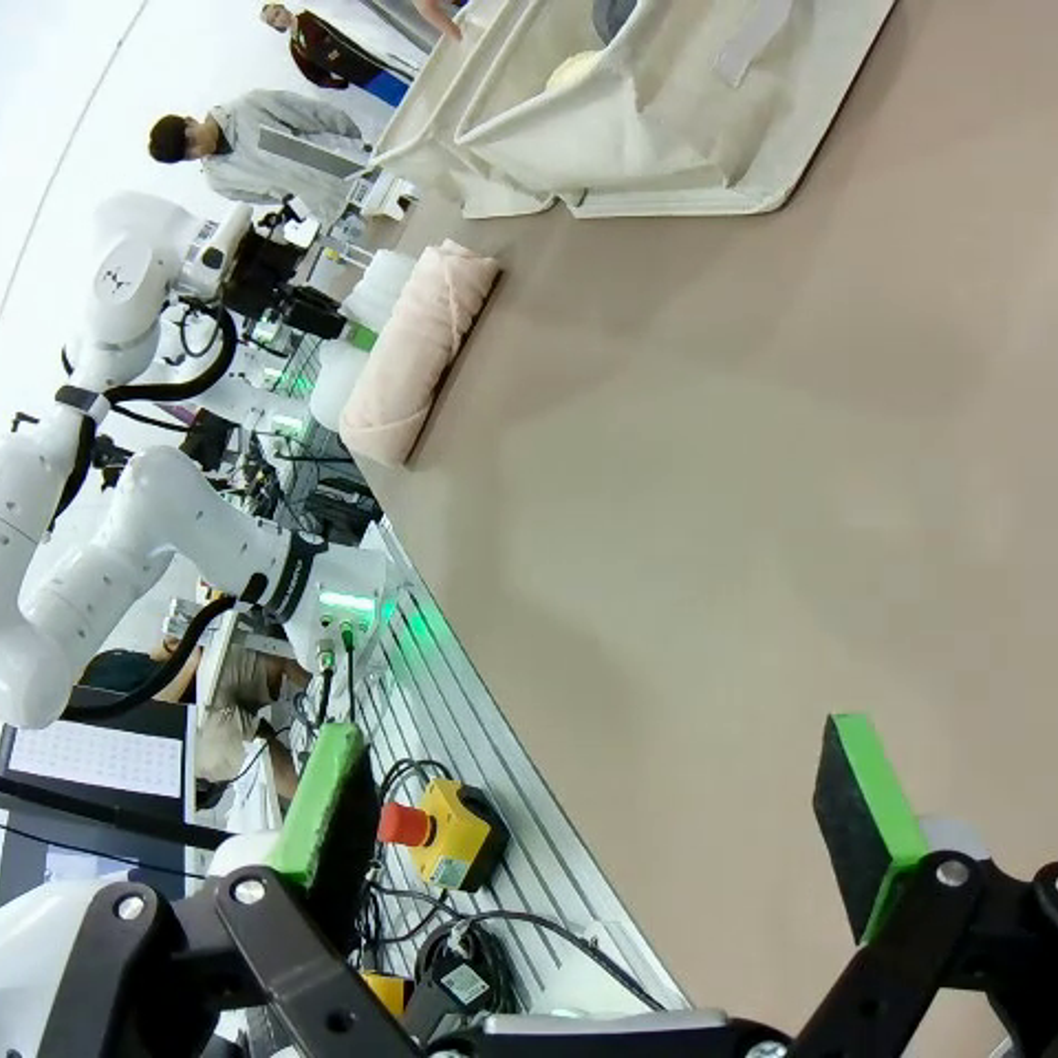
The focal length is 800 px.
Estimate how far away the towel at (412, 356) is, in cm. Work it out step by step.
Actual size ≈ 21.8 cm
Edges: (363, 459), (465, 249)
Apparent size = √((465 − 363)² + (459 − 249)²) = 233 px
Depth = focal length × actual size / apparent size = 800 × 21.8 / 233 = 74.8 cm
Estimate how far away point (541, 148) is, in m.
0.458
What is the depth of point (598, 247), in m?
0.564
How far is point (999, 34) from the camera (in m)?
0.299
